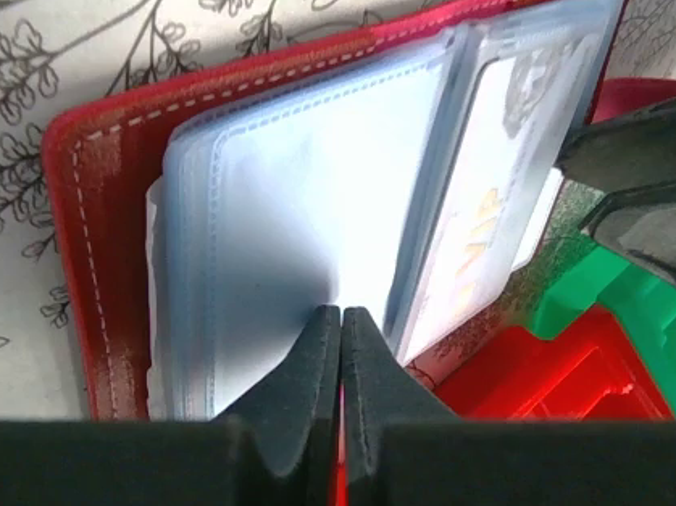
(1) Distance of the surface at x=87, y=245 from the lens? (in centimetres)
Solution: roughly 9.9 centimetres
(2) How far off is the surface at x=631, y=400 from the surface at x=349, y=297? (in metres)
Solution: roughly 0.138 metres
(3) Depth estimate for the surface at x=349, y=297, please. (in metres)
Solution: roughly 0.152 metres
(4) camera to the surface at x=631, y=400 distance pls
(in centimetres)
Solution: roughly 23.9 centimetres
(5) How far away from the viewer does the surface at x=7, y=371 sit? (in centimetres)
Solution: roughly 10.8 centimetres
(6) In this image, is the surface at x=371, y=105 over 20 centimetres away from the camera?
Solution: no
